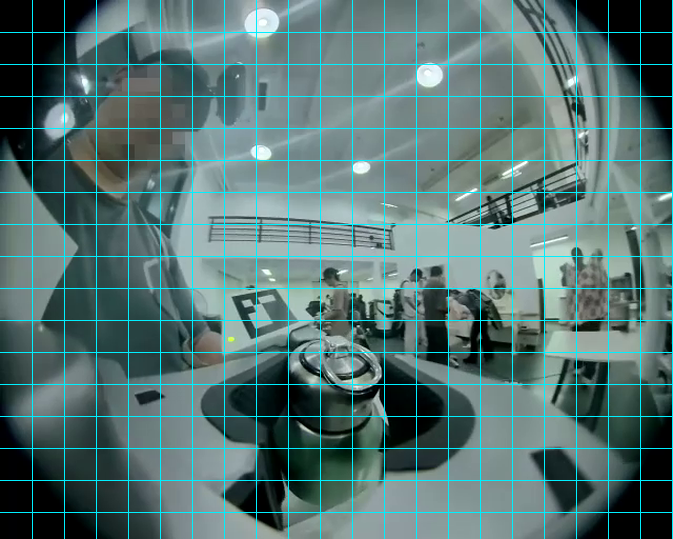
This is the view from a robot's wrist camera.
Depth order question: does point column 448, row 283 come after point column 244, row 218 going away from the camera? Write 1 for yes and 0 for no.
0
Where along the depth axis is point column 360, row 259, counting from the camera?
About 513 centimetres.
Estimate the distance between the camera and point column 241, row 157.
About 352 centimetres.
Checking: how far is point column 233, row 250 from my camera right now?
About 400 centimetres.
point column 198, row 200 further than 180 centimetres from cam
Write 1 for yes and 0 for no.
1
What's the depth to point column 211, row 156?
About 307 centimetres.
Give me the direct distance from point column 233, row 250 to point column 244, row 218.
About 103 centimetres.
